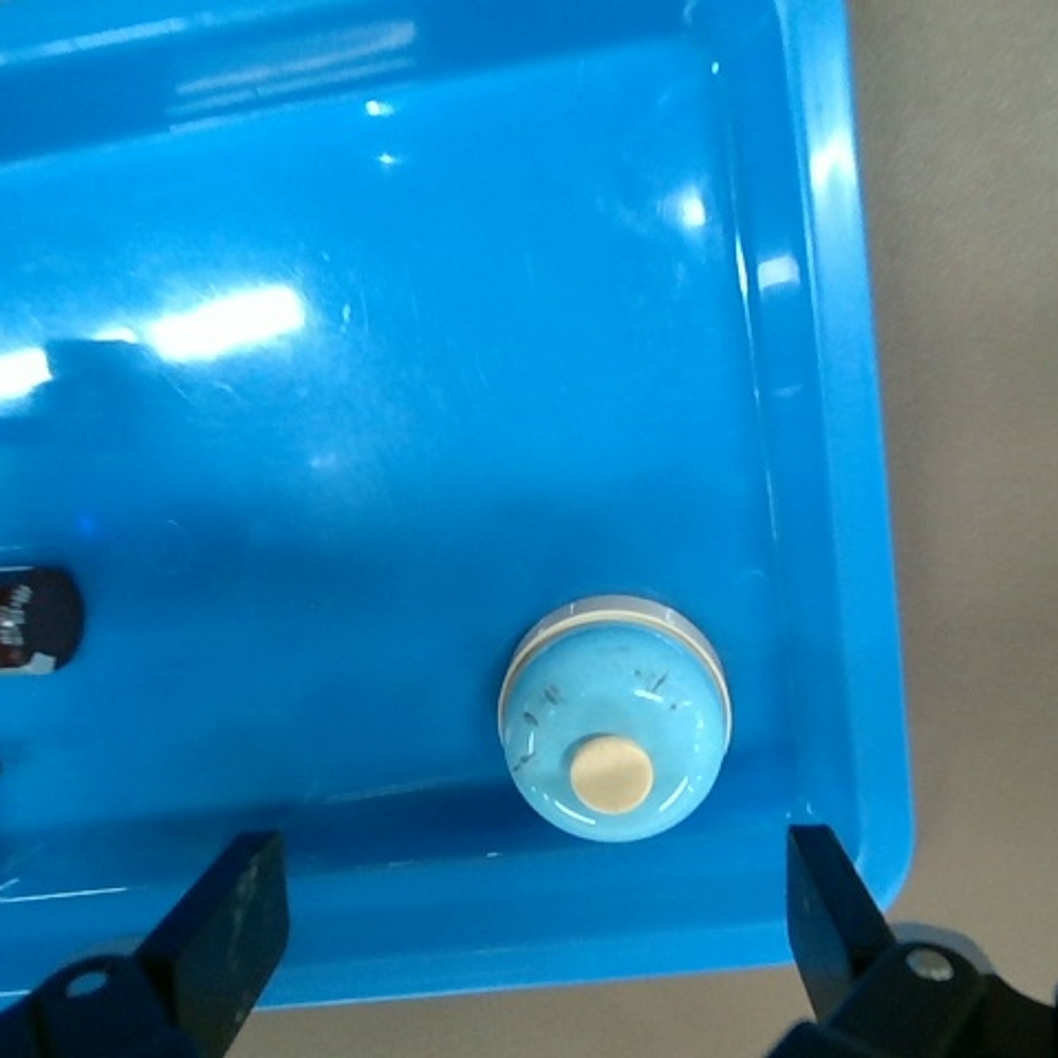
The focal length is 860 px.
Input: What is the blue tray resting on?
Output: A beige-brown surface
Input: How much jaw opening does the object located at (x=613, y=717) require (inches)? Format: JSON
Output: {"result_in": 2.4}
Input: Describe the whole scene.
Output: A shiny blue tray with raised edges lies on a plain beige-brown surface, with bright light reflecting off it. A round light-blue object with a cream knob is near one corner, and part of a dark item shows at the left edge. Two black gripper fingers reach in from the bottom of the view.
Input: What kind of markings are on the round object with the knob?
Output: It has a few small, dark streaks or flecks scattered over its surface.
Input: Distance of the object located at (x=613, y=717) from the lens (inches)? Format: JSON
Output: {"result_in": 8.2}
